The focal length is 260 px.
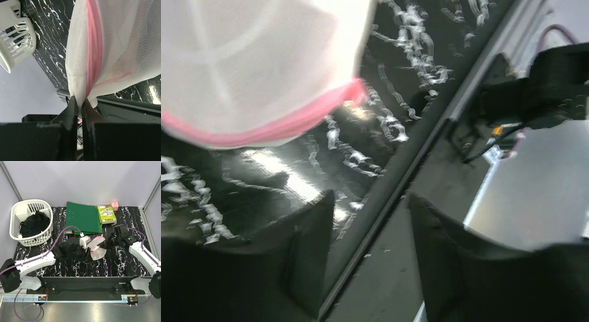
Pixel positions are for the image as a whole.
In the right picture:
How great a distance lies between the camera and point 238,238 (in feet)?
0.78

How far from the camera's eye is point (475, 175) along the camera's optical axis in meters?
0.41

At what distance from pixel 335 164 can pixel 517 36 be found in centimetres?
42.6

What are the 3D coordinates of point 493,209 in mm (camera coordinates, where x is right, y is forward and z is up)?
(197, 437, -77)

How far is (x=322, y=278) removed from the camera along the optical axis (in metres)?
0.11

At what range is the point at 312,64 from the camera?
0.10 m

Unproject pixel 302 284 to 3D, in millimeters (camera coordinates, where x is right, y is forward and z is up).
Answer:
(-24, 85, -39)

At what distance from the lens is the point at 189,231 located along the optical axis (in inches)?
8.62

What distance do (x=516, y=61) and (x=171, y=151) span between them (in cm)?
52.6

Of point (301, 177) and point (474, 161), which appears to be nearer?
point (301, 177)

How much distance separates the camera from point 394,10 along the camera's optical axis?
1.082 feet

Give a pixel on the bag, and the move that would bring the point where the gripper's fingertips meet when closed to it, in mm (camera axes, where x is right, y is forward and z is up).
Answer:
(248, 66), offset (-51, -42, 59)

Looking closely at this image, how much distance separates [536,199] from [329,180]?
435 mm

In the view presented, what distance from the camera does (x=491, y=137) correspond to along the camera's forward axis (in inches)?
16.46

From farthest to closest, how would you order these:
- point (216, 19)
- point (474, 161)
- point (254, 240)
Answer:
1. point (474, 161)
2. point (216, 19)
3. point (254, 240)

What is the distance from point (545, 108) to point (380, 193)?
0.22 m

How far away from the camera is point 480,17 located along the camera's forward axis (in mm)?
421

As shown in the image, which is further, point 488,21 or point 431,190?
point 488,21
